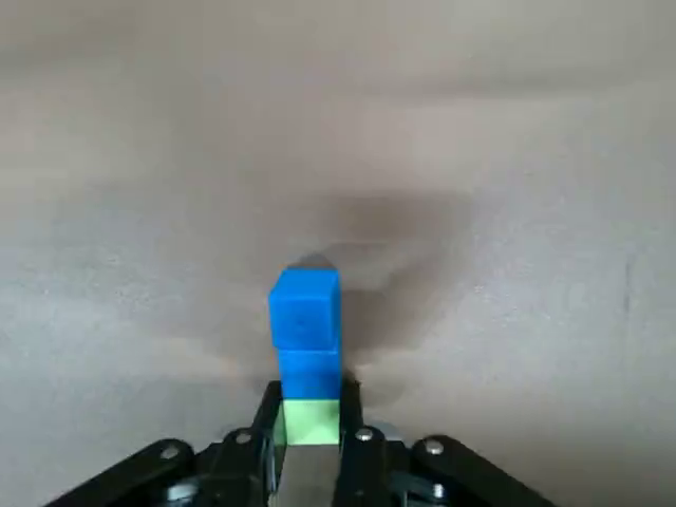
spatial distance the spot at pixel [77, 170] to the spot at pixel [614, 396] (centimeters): 20.9
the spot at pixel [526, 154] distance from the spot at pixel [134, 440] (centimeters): 19.0
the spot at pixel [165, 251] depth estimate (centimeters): 14.6
